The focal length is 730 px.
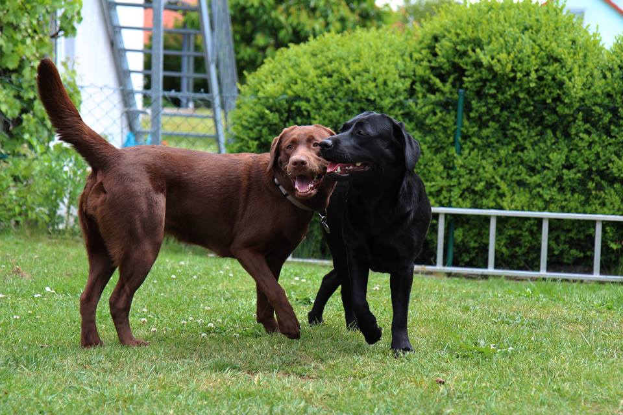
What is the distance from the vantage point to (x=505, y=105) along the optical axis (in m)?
8.07

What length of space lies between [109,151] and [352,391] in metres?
2.05

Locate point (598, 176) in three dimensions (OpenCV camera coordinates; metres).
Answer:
(3.12, -0.34, 7.93)

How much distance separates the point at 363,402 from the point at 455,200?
5141 mm

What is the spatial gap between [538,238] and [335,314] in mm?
3559

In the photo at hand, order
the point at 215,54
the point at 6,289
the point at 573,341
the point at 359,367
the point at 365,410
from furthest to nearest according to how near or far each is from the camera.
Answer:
the point at 215,54 → the point at 6,289 → the point at 573,341 → the point at 359,367 → the point at 365,410

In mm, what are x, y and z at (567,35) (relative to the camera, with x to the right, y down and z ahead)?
(2804, -1880, 7961)

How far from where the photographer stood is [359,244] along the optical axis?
14.1 ft

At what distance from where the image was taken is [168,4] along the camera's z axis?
14.4m

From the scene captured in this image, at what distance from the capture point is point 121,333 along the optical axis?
4332 mm

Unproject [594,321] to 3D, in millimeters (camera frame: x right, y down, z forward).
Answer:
(2039, 822, 5242)

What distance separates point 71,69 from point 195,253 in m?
3.18

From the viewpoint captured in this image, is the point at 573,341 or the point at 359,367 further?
the point at 573,341

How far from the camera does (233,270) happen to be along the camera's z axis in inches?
293

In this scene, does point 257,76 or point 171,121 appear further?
point 171,121

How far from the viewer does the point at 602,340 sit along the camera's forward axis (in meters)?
4.64

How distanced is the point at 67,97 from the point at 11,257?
3.18 m

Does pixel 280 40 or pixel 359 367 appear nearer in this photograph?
pixel 359 367

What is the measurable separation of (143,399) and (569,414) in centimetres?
186

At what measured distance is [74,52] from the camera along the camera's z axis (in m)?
11.0

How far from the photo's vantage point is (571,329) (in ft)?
16.4

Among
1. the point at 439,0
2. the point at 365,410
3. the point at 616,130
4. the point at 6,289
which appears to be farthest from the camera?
the point at 439,0

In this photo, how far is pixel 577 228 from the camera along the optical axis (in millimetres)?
8062
